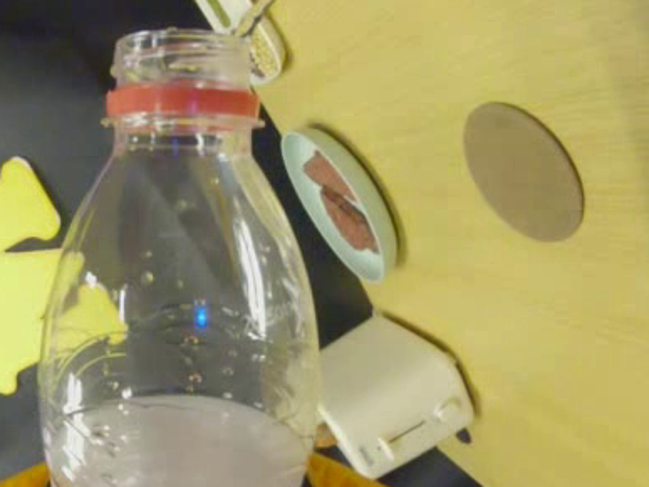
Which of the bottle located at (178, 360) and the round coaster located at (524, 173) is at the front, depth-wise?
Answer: the bottle
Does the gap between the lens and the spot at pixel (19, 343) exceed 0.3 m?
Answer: yes
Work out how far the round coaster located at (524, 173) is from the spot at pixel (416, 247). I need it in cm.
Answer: 24.7 cm
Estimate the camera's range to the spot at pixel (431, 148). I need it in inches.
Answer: 18.0 in
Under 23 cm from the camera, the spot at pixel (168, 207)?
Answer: yes
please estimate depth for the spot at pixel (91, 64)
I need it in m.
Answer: 0.739 m
